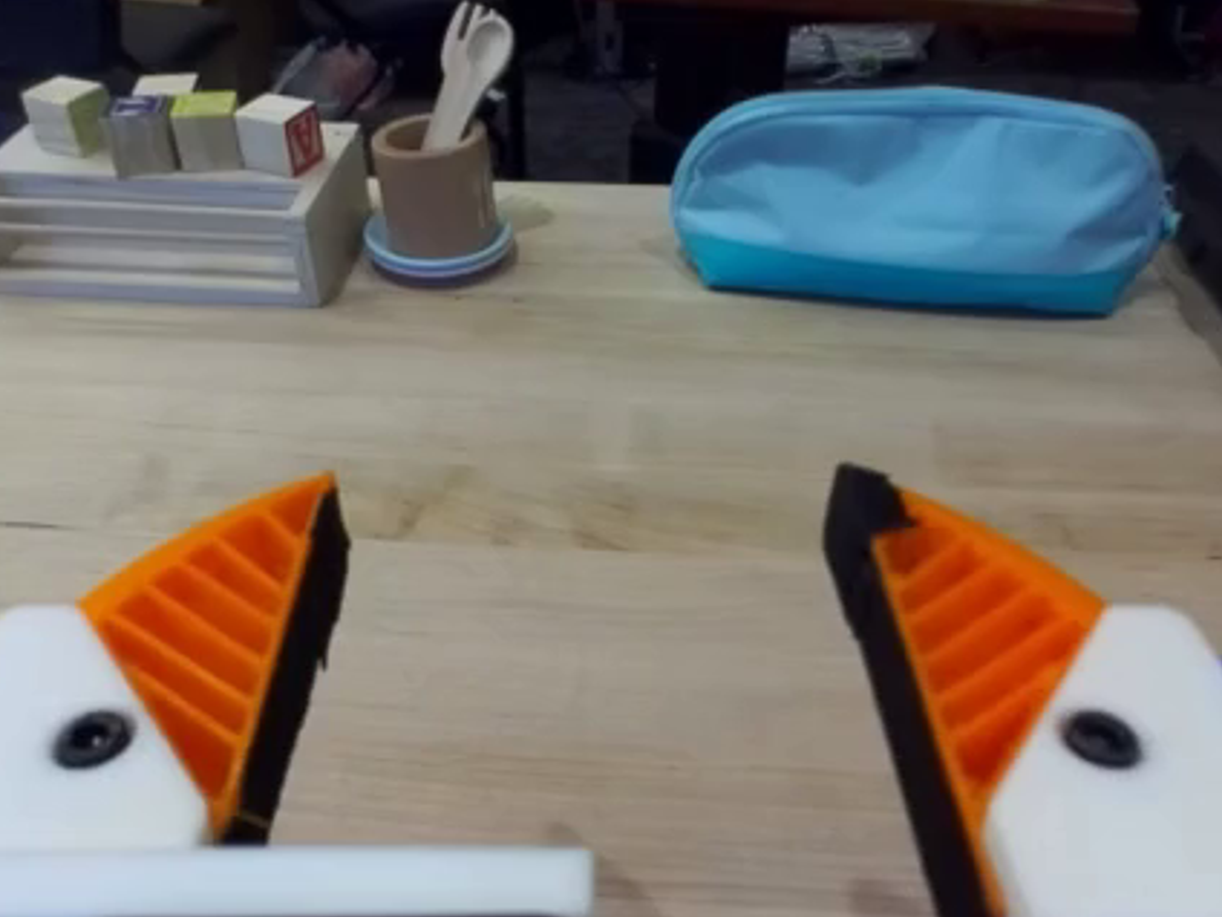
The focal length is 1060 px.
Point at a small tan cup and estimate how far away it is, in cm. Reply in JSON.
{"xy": [433, 183], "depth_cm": 52.1}
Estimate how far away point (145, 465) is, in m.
0.438
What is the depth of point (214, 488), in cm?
42.7
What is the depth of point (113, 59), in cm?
191.4
